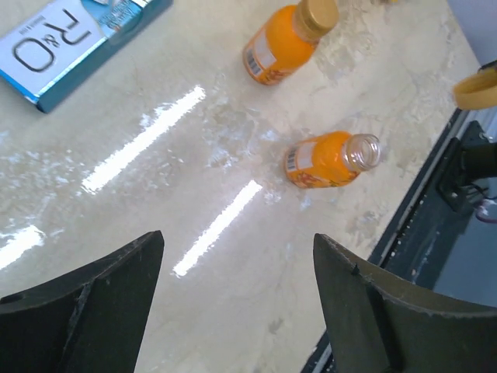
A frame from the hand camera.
- If the camera swivels sideways, in which direction, right or left, is the blue-and-white box @ (56, 50) lost before it is ever centred?
= right
- To get the blue-and-white box @ (56, 50) more centred, should the arm rotate the camera a bit right?
= no
